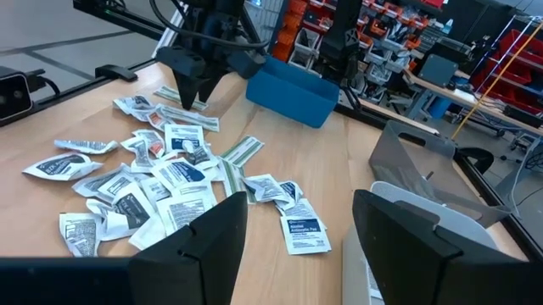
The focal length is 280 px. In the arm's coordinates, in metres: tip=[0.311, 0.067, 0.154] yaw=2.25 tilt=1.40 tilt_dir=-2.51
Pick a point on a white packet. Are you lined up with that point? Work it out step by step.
White packet: at (80, 224)
Where the gripper would land if it went straight down: below the image
Offset right in the image ~ -0.141 m
Offset up in the image ~ 0.085 m
Image right, in the arm's axes = (cos(yaw), sin(yaw)) = (cos(2.25), sin(2.25)) = (-0.628, 0.778)
Image up, in the arm's axes = (-sin(yaw), cos(yaw)) = (-0.778, -0.628)
Move = offset right * image right + offset up * image up = -0.141 * (-0.628, 0.778) + 0.085 * (-0.778, -0.628) = (0.022, -0.163) m
New position = tip + move = (0.311, 0.067) + (0.022, -0.163) = (0.333, -0.096) m
Length of the move = sqrt(0.022**2 + (-0.163)**2) = 0.164 m
Lined up (within 0.02 m)? 0.164 >= 0.02, so no
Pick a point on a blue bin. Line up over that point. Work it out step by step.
Blue bin: at (287, 90)
Where the gripper would land if it went straight down: below the image
Offset right in the image ~ 0.040 m
Offset up in the image ~ 0.435 m
Image right, in the arm's axes = (cos(yaw), sin(yaw)) = (cos(2.25), sin(2.25)) = (-0.628, 0.778)
Image up, in the arm's axes = (-sin(yaw), cos(yaw)) = (-0.778, -0.628)
Move = offset right * image right + offset up * image up = 0.040 * (-0.628, 0.778) + 0.435 * (-0.778, -0.628) = (-0.364, -0.242) m
New position = tip + move = (0.311, 0.067) + (-0.364, -0.242) = (-0.053, -0.175) m
Length of the move = sqrt((-0.364)**2 + (-0.242)**2) = 0.437 m
Lined up already (within 0.02 m)? 0.437 >= 0.02, so no
